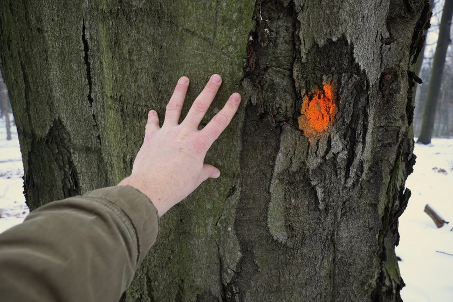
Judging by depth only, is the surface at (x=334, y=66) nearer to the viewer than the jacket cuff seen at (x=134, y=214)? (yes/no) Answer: No.
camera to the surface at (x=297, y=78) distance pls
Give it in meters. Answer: 0.681 m.
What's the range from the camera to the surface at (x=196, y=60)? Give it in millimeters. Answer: 722 mm.
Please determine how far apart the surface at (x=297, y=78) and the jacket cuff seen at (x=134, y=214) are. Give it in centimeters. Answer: 38.5 cm.
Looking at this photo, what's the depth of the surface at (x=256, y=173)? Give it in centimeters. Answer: 74.6 cm.
